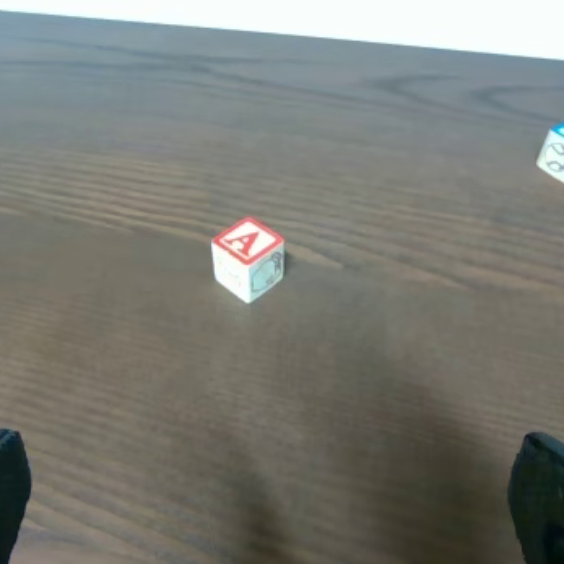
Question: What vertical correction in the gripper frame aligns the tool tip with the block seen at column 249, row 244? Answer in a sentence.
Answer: The up/down offset of the block seen at column 249, row 244 from the tool axis, in the gripper's frame, is 41 mm down.

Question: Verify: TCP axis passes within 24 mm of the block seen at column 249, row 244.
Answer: Nope.

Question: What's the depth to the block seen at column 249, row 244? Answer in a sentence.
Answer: The camera is separated from the block seen at column 249, row 244 by 288 mm.

